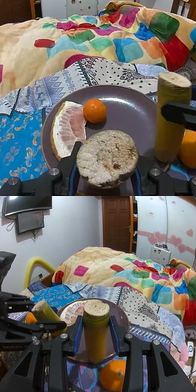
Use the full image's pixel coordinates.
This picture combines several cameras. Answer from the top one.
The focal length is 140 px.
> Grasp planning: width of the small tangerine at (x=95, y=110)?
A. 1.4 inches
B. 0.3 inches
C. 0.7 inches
A
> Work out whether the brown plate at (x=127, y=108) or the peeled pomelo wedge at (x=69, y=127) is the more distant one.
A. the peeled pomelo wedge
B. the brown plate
B
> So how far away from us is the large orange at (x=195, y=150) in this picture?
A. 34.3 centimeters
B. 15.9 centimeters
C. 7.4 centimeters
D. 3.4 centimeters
B
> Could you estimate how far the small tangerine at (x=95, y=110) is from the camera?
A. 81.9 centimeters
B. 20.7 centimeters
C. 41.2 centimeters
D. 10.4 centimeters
B
